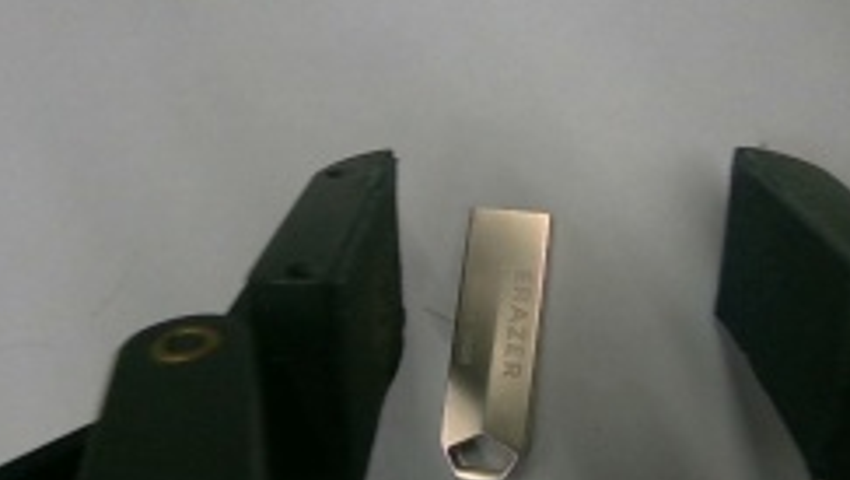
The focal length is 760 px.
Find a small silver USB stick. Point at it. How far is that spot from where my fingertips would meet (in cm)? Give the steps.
Where the fingertips would meet: at (569, 271), depth ≈ 11.2 cm
Small silver USB stick: at (498, 341), depth ≈ 11.0 cm
Forward = object depth - fingertip depth = 11.0 - 11.2 = -0.2 cm
Right of the fingertips ≈ -1.0 cm
Down from the fingertips ≈ 1.0 cm
Total distance = √(forward² + right² + down²) = √((-0.2)² + (-1.0)² + 1.0²) = 1.4 cm
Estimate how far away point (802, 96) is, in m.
0.112
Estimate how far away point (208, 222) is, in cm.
12.4
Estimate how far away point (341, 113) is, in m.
0.125
